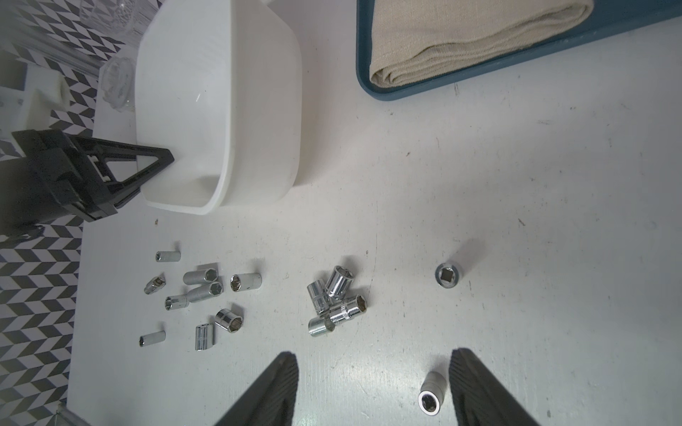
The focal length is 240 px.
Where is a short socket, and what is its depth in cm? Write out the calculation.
Location: (242, 281)
Edge pixels: (230, 283), (261, 280)
Size in pixels = sqrt((261 - 230)^2 + (283 - 280)^2) = 31 px
True size ≈ 3.0 cm
Depth = focal length * true size / size in pixels = 240 * 3.0 / 31 = 23.2 cm
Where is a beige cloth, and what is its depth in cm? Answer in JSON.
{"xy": [432, 37], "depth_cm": 16.4}
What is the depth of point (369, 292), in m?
0.194
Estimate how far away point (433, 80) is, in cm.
17.7
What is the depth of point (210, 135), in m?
0.307
